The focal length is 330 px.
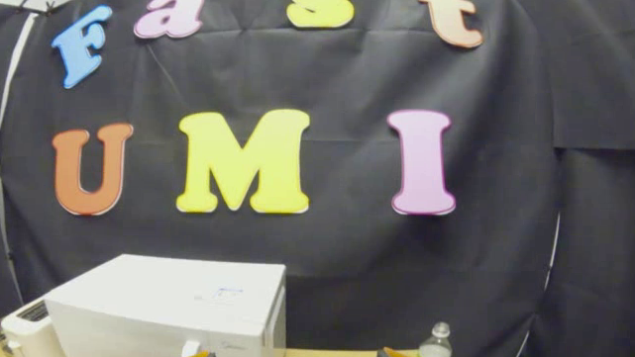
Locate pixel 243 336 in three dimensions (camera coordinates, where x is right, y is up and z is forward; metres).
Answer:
(-0.097, -0.236, 0.361)

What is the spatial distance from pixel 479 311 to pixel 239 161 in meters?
0.832

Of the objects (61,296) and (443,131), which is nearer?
(61,296)

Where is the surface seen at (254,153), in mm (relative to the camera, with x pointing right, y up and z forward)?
(-165, 77, 823)

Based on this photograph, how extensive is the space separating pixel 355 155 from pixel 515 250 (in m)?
0.552

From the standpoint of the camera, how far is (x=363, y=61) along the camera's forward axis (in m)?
0.821

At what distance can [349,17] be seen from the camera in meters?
0.825

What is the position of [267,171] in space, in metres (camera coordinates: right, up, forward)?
(-0.128, 0.022, 0.821)

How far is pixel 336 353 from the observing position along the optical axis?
2.153 ft

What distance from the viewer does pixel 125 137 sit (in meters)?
0.757

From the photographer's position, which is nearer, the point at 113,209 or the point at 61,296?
the point at 61,296

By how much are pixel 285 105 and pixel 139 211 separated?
1.691 feet

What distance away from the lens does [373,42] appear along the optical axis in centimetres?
82.0

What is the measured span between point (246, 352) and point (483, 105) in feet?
2.865

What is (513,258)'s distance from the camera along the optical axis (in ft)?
2.488

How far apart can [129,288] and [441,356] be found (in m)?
0.574

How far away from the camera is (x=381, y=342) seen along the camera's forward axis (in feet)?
2.509

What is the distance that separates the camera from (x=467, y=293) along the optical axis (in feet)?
2.500

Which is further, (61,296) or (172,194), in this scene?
(172,194)

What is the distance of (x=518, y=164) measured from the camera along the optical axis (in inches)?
30.41

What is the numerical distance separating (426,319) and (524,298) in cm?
33.8
